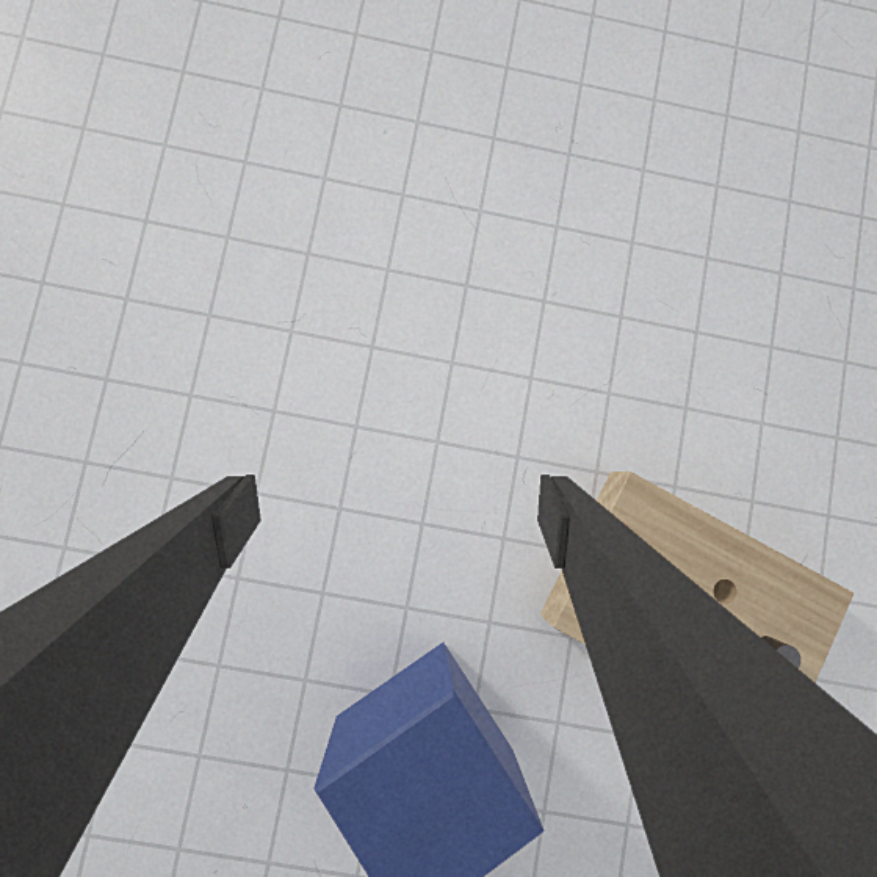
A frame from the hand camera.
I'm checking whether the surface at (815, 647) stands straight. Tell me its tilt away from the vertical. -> about 90°
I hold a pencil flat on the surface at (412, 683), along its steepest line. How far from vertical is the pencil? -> about 0°
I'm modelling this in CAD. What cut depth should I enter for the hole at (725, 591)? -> about 1.3 cm
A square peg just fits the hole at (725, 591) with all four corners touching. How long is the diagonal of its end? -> about 1.0 cm
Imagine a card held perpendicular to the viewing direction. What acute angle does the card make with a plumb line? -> about 84°
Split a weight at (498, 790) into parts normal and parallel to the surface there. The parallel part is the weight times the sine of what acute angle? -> about 0°
